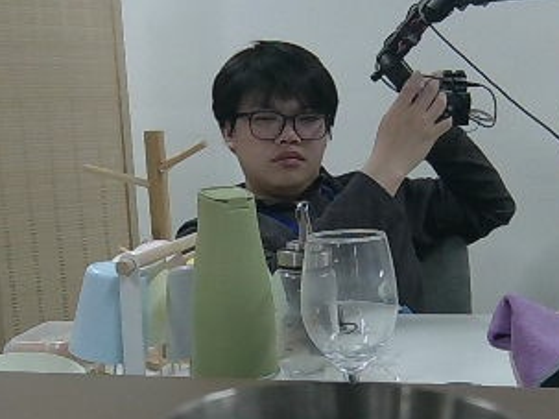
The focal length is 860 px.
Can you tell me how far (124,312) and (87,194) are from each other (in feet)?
4.475

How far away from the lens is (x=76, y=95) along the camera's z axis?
2.040 metres

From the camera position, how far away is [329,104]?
1.445 m

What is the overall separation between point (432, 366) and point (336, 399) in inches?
28.64

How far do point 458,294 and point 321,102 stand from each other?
0.400 metres

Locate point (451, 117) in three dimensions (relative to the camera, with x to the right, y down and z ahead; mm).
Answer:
(250, -134, 1271)

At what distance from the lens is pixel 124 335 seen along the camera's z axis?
2.499ft

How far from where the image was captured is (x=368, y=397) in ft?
0.867

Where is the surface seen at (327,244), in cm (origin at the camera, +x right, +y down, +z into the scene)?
(3.7, 2.7, 66.7)

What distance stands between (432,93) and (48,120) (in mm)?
1062

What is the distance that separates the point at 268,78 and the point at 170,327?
0.733m

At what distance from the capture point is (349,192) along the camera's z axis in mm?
1247

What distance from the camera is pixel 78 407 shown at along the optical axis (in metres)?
0.563

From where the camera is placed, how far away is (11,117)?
6.339 feet

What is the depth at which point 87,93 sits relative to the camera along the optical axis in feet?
6.766

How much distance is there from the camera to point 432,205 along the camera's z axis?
149.4 cm

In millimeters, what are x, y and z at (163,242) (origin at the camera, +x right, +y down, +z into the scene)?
(-118, 34, 870)
